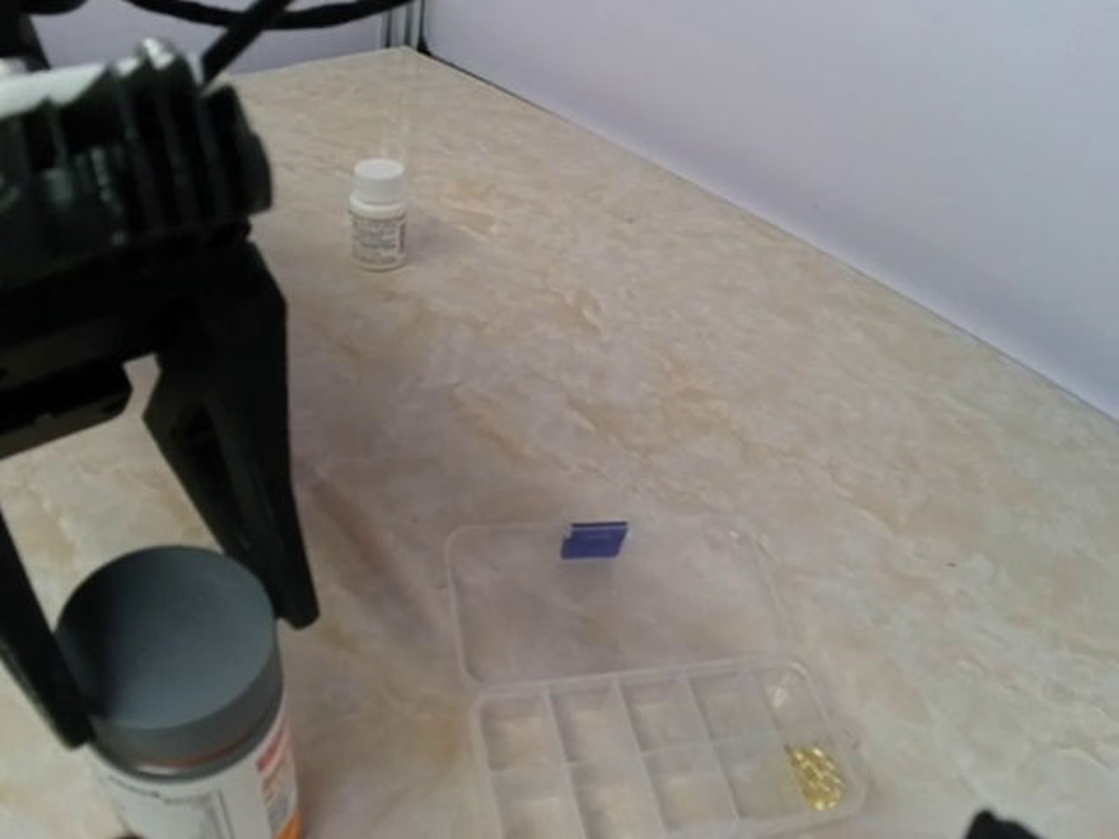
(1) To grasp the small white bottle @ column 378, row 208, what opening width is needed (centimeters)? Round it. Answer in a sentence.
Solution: From the image, the width of the small white bottle @ column 378, row 208 is estimated at 3 cm.
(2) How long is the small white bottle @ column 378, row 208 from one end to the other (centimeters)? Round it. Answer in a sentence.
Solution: The true length of the small white bottle @ column 378, row 208, not its pixel size, is 6 cm.
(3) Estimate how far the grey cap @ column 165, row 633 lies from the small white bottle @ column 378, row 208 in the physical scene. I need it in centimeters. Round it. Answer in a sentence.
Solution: Measured point to point, the small white bottle @ column 378, row 208 and the grey cap @ column 165, row 633 are 35 cm apart.
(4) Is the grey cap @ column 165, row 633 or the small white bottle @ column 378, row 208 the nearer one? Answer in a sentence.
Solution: In this photo, of the grey cap @ column 165, row 633 and the small white bottle @ column 378, row 208, the one closer to the camera is the grey cap.
